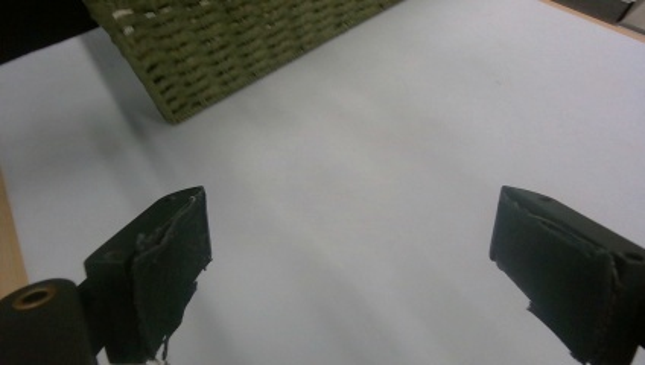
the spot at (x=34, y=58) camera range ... 14.2 in
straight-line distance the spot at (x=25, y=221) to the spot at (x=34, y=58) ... 8.8 in
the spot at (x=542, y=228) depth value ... 2.9 in
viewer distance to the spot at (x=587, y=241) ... 2.6 in
